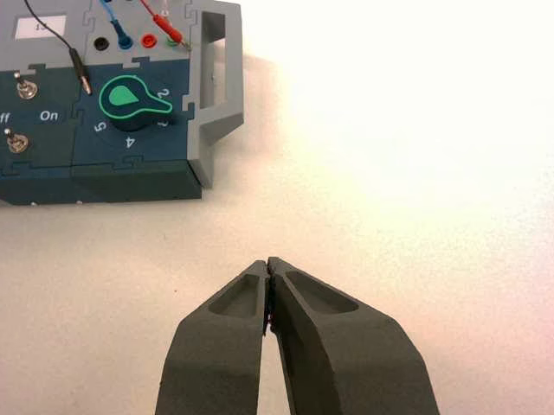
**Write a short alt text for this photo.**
Robot gripper over a pale table near an electrical task board

**What's the straight distance from point <80, 190> over to point <535, 313>? I need it in inches.**
17.0 inches

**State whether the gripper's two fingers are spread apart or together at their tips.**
The gripper's fingers are together at their tips.

**Where along the depth axis is the bare white table @ <444, 173>, counting from the camera? I need it in inches.**
15.5 inches

**How far is the teal-green teardrop-shaped knob @ <131, 102> from the bare white table @ <444, 173>? I need it in inches.**
12.3 inches

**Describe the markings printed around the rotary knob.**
White numbers are printed around the knob.

**Camera distance of the teal-green teardrop-shaped knob @ <131, 102>? I need it in inches.**
11.4 inches

